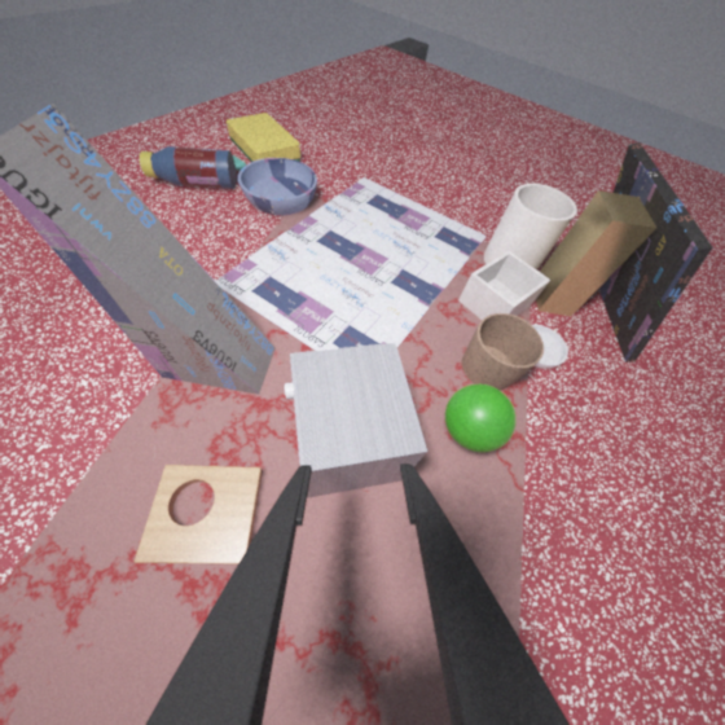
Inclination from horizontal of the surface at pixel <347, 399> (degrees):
0
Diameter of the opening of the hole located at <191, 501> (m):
0.032
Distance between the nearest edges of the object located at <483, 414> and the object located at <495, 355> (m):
0.019
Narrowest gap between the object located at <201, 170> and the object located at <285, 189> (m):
0.013
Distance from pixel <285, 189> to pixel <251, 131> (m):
0.131
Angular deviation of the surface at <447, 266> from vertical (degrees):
90
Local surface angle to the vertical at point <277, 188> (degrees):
90
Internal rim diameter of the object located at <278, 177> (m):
0.096
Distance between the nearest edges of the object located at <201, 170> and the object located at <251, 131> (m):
0.034
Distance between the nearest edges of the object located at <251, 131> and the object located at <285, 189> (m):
0.023
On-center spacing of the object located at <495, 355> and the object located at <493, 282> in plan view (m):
0.096
